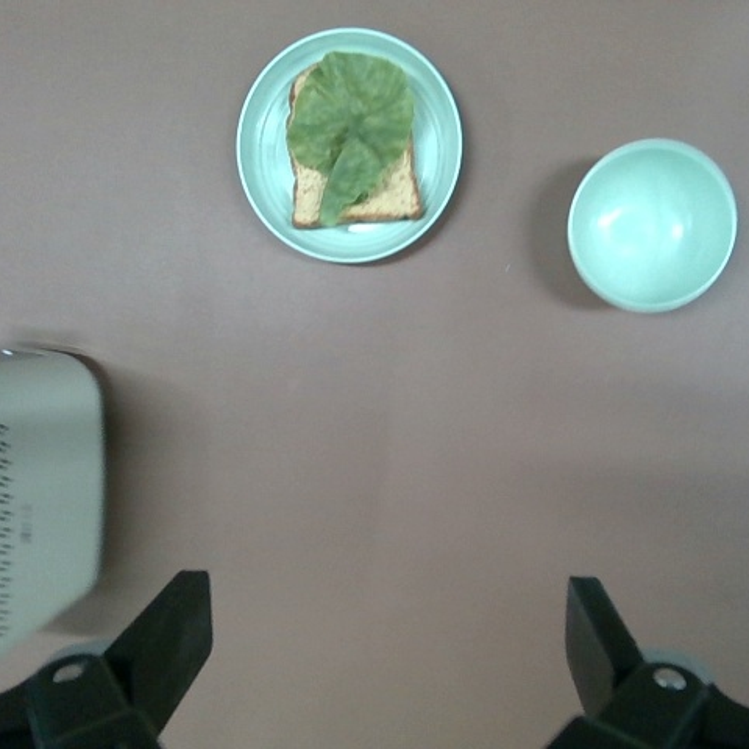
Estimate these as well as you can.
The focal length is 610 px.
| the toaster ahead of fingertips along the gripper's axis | 11.6 inches. |
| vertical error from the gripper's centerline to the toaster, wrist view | Up 0.4 inches. |
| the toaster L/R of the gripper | Left. |
